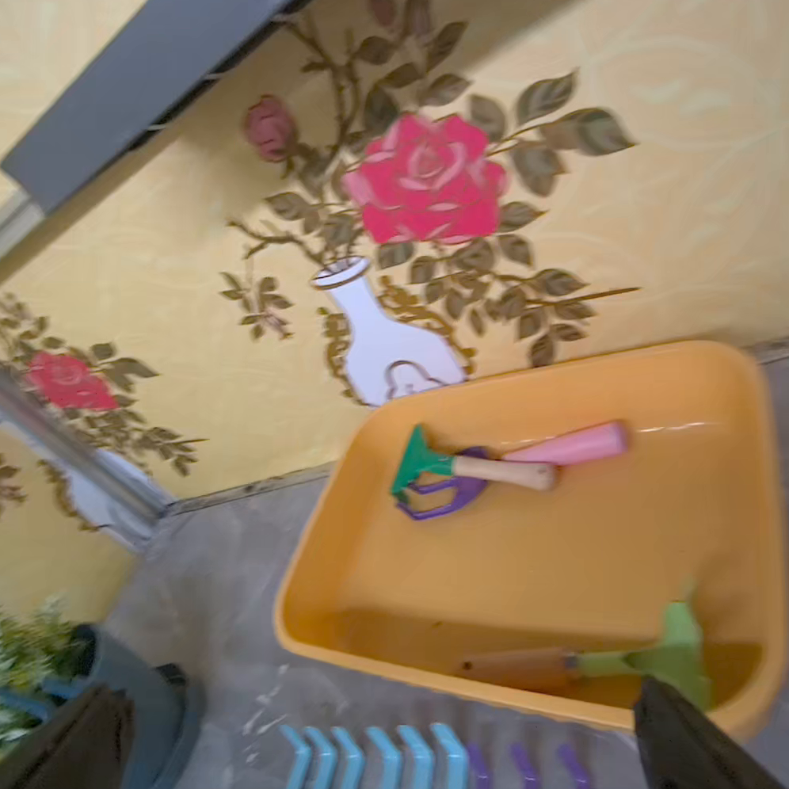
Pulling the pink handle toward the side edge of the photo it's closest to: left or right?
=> Right.
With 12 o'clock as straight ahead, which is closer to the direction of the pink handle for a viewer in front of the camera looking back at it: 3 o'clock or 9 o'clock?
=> 9 o'clock.
